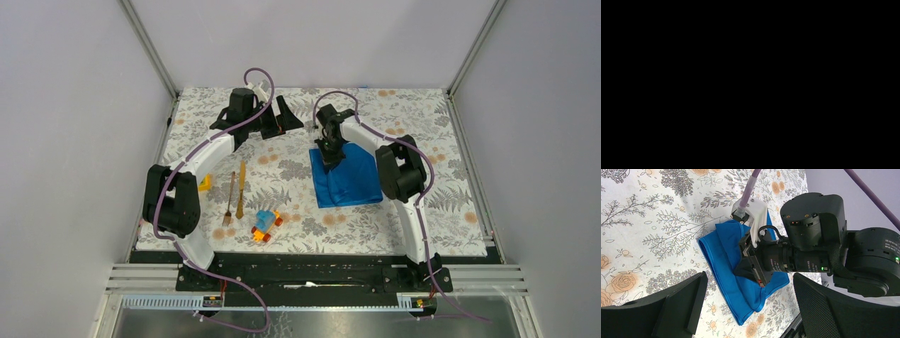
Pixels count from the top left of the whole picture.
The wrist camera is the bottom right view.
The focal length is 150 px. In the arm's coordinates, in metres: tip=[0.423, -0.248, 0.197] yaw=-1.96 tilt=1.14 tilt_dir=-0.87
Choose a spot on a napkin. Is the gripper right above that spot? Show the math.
Napkin: pixel (725, 257)
Going straight down, the gripper lands at: (679, 269)
Error right in the picture ≈ 0.096 m
Error up in the picture ≈ 0.025 m
Picture right, in the arm's axes = (cos(yaw), sin(yaw)) = (cos(-1.96), sin(-1.96)) = (-0.379, -0.925)
Picture up, in the arm's axes = (-sin(yaw), cos(yaw)) = (0.925, -0.379)
Move = error right · picture right + error up · picture up = 0.096 · (-0.379, -0.925) + 0.025 · (0.925, -0.379) = (-0.013, -0.098) m
Target = tip + move = (0.423, -0.248) + (-0.013, -0.098) = (0.410, -0.346) m
Length of the move = √((-0.013)² + (-0.098)²) = 0.099 m
Lined up (within 0.02 m)? 0.099 ≥ 0.02, so no
